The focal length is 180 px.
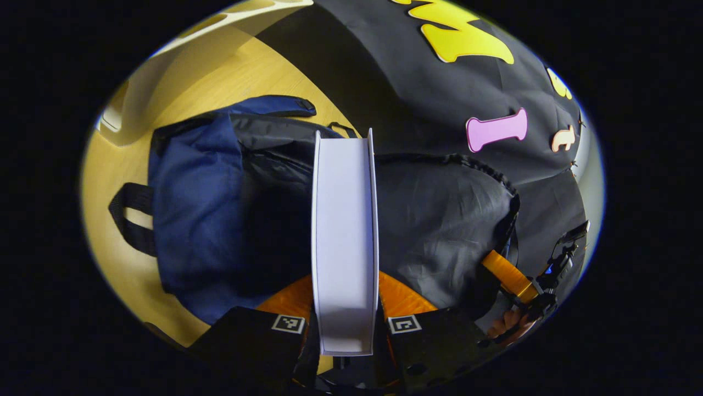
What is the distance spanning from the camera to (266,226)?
0.162 meters

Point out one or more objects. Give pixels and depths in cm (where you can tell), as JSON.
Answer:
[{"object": "white book", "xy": [343, 236], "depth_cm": 10.2}, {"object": "wooden table", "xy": [121, 274]}]

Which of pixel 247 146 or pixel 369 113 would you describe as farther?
pixel 369 113

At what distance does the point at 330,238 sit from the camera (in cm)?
10.1

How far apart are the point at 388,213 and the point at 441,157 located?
0.090 m

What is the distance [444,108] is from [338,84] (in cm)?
29.6

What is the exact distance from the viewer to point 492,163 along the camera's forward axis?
51.1cm

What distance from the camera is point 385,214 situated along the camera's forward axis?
0.497ft

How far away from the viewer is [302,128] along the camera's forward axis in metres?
0.187

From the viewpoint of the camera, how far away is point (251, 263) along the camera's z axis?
0.140m

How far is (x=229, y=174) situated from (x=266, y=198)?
0.051m

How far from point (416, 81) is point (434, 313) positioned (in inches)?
19.25

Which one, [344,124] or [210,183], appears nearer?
[210,183]

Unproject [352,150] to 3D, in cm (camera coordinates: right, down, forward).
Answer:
(0.2, -3.9, 11.8)

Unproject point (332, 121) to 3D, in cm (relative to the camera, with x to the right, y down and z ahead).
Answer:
(-4.9, -23.4, 41.1)

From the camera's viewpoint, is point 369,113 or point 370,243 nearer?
point 370,243

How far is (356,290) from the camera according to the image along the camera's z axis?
93 mm

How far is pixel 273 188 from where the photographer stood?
0.592 ft
